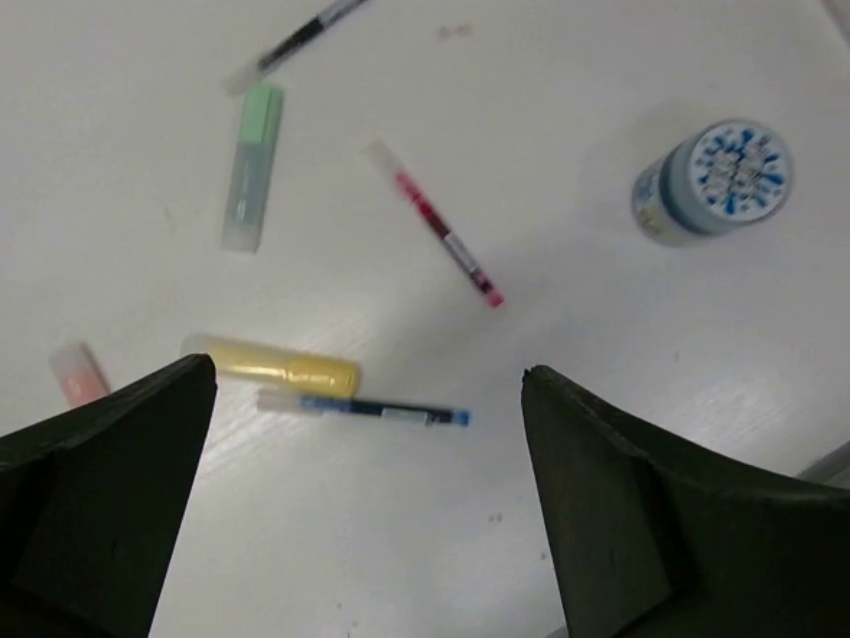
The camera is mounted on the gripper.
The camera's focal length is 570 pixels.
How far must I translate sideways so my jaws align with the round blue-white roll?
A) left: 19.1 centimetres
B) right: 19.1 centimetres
B
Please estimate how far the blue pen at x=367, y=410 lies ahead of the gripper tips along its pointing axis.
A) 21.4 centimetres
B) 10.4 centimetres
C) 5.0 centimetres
B
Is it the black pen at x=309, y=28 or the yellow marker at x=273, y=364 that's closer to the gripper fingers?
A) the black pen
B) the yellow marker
B
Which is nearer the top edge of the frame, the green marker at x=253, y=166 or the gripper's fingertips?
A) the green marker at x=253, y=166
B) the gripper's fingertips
A
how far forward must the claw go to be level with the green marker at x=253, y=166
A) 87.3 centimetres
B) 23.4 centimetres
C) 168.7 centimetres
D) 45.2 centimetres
B
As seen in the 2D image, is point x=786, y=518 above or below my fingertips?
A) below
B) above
A
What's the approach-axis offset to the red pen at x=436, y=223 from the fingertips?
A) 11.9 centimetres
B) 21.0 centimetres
B
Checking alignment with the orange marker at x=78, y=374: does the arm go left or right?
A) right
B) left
B
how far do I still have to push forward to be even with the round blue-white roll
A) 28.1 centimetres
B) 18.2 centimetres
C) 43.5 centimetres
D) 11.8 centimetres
B
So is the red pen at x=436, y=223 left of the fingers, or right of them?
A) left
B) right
B
